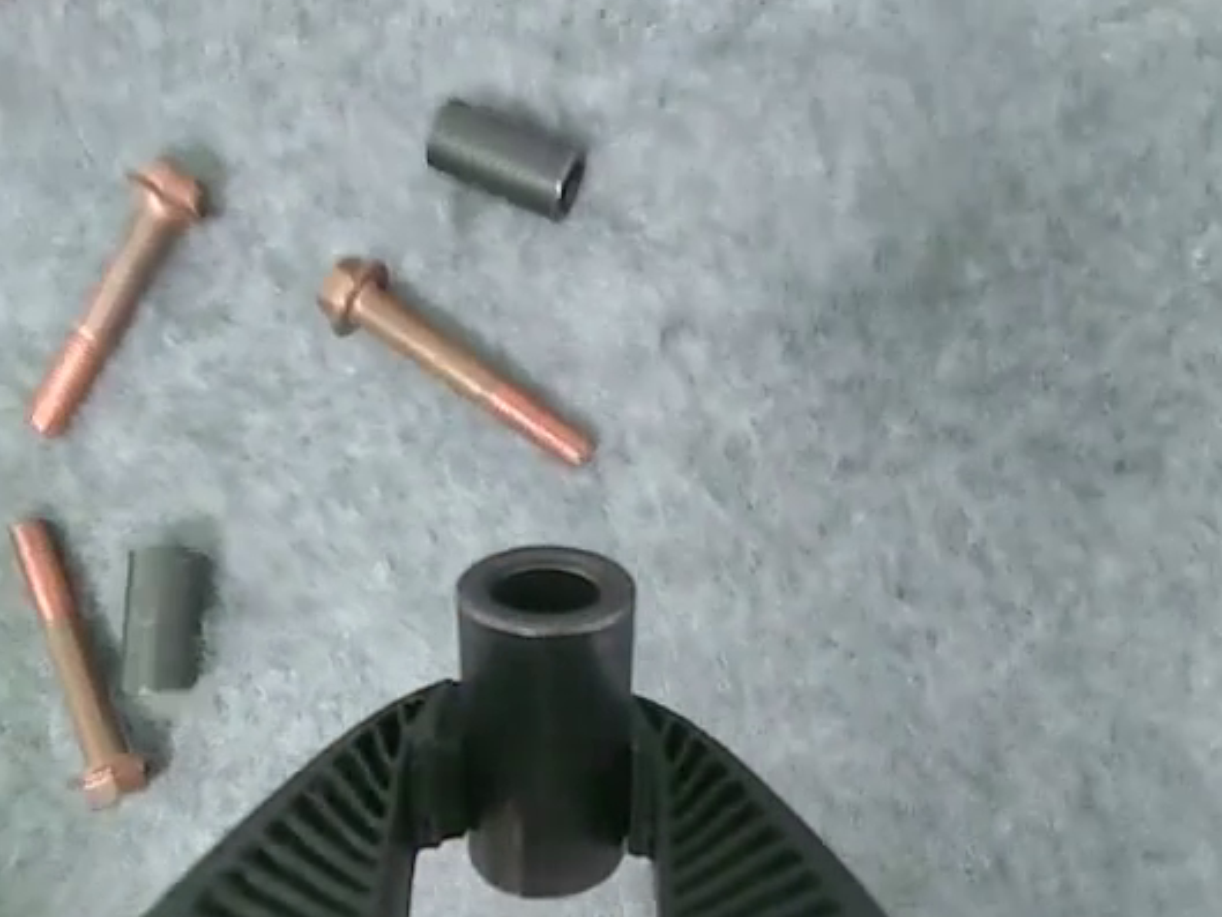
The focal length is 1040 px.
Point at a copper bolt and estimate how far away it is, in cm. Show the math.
Position in the image: (169, 197)
Edges: (31, 408), (180, 172)
Apparent size = √((180 - 31)² + (408 - 172)²) = 279 px
Real size ≈ 7.0 cm
Depth = focal length × real size / apparent size = 1040 × 7.0 / 279 = 26.1 cm
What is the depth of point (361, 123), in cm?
26.0
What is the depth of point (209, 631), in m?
0.266
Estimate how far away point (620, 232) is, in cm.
25.3
